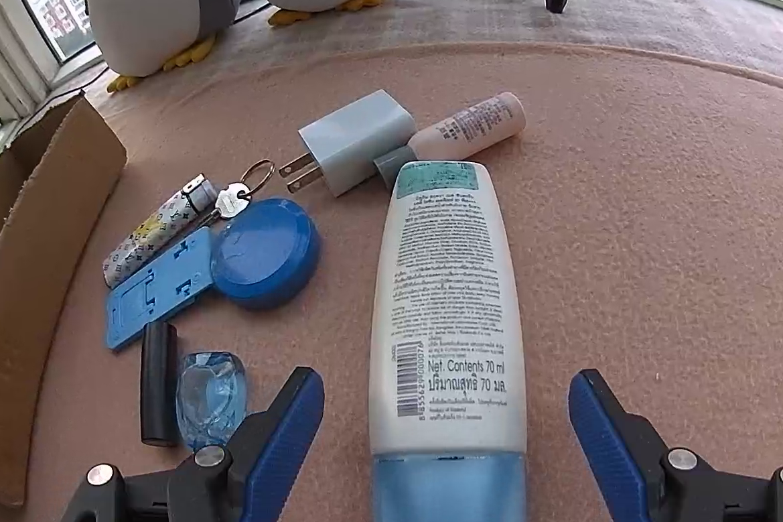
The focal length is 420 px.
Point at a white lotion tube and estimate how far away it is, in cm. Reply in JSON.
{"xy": [448, 430], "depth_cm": 10.1}
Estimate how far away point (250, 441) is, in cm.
7.6
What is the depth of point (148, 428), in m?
0.121
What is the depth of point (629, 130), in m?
0.188
